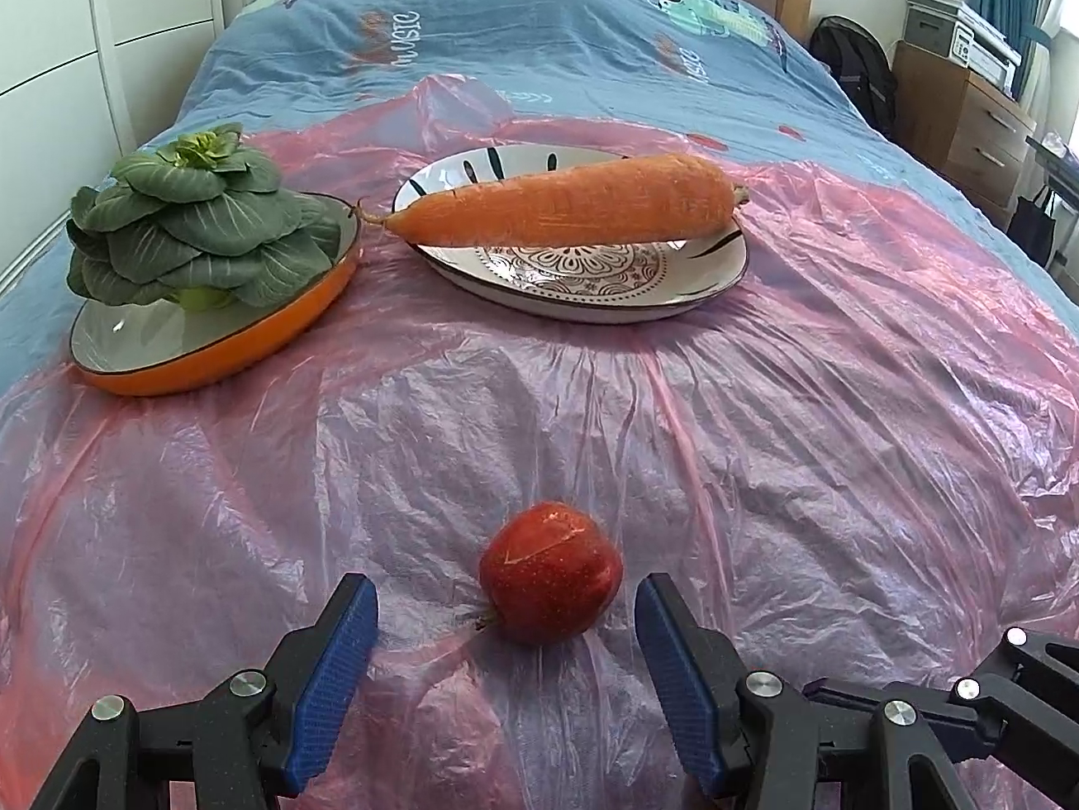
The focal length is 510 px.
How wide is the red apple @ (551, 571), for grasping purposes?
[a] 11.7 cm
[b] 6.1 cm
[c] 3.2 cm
[c]

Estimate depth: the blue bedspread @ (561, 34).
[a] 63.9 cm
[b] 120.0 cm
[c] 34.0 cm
[a]

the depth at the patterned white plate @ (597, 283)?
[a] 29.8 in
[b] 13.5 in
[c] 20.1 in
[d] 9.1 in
[d]

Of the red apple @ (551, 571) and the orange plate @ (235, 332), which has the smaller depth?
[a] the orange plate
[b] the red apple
[b]

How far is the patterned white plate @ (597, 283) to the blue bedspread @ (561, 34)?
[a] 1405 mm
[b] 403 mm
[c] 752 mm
[c]

